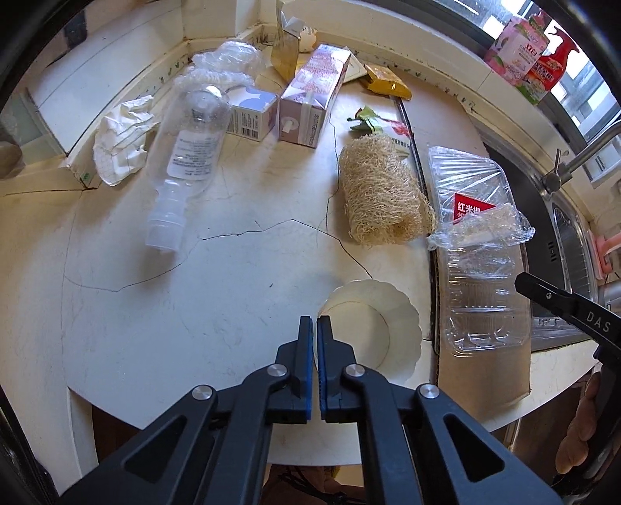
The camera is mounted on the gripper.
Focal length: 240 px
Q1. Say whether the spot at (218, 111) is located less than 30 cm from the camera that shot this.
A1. yes

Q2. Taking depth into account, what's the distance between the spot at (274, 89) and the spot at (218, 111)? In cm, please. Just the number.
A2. 11.2

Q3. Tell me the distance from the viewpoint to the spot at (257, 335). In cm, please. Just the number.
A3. 14.7

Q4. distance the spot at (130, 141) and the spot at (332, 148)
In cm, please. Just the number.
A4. 18.8

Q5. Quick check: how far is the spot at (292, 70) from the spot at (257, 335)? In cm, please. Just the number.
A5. 27.8

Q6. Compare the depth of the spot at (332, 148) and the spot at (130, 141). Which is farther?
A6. spot at (332, 148)

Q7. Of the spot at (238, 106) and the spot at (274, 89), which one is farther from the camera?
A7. spot at (274, 89)

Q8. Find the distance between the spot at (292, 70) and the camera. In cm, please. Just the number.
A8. 21.0

